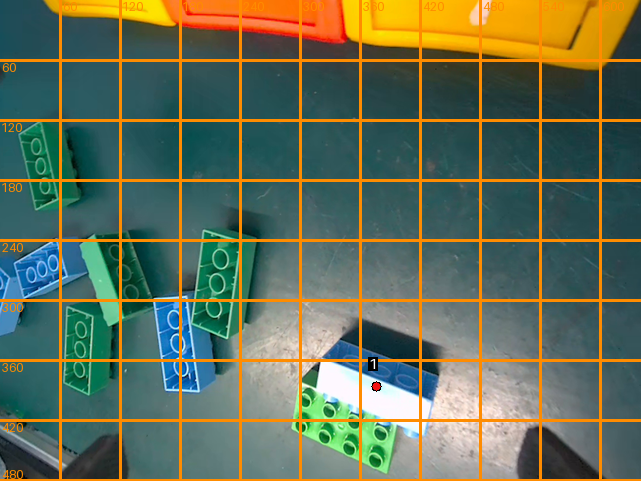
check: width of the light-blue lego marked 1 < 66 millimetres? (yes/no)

yes

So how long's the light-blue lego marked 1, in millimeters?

In real life, the light-blue lego marked 1 is about 64 millimetres long.

